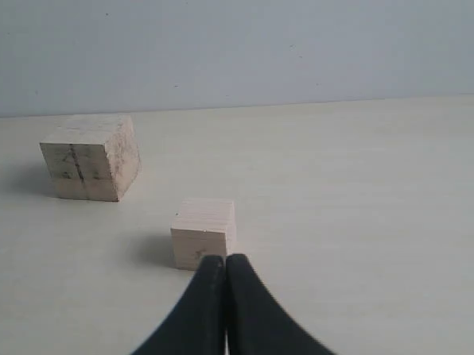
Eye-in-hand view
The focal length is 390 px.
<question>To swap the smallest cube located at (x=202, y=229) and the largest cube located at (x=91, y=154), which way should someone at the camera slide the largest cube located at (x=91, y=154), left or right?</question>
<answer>Right</answer>
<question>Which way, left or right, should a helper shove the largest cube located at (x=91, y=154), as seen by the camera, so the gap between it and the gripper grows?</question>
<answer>Left</answer>
